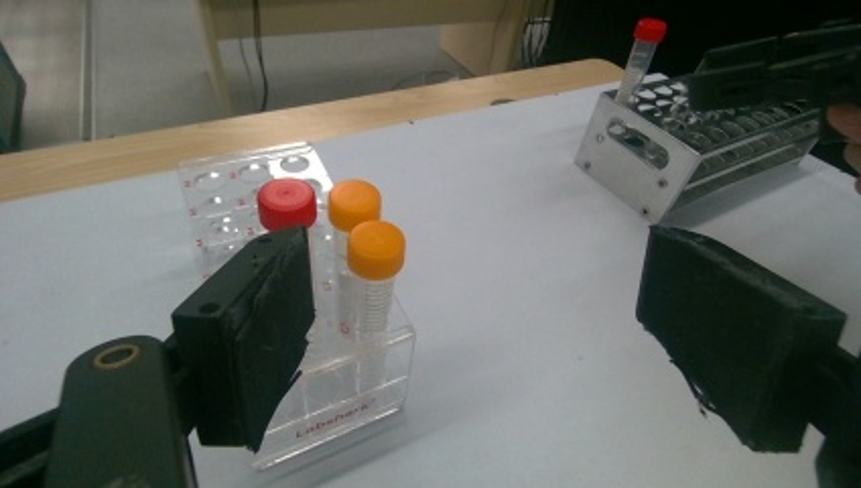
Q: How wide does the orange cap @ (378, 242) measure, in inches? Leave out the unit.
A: 0.8
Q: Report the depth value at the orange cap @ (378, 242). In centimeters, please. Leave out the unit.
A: 15.6
